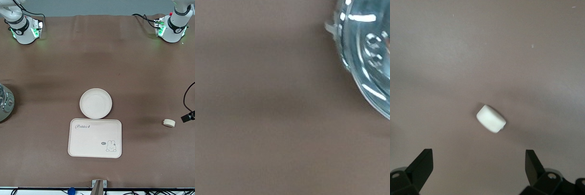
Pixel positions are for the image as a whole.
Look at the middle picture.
Q: Find the depth of the spot at pixel x=208, y=156. (Unit: m) Answer in a sentence.
A: I'd estimate 0.639 m.
Q: How far into the scene is the spot at pixel x=227, y=124, counting from the camera? (Unit: m) Tell me briefly.
A: 0.617 m from the camera.
Q: Give the 3D distance separating the spot at pixel x=339, y=175 and the spot at pixel x=208, y=156. (Unit: m) Tell me briefly.
A: roughly 0.220 m
Q: In this image, is the spot at pixel x=252, y=59 over 0.3 m away from the camera? Yes or no?
A: Yes.
Q: What distance separates the spot at pixel x=339, y=175 from the camera? (Unit: m) Tell me briefly.
A: Maybe 0.615 m.
